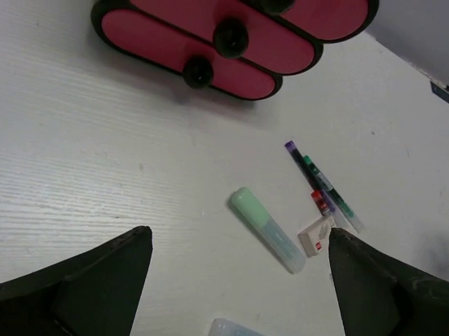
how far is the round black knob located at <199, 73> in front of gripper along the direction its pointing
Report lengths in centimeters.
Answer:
20.3 cm
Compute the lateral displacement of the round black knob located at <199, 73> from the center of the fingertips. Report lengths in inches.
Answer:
Left: 1.7 in
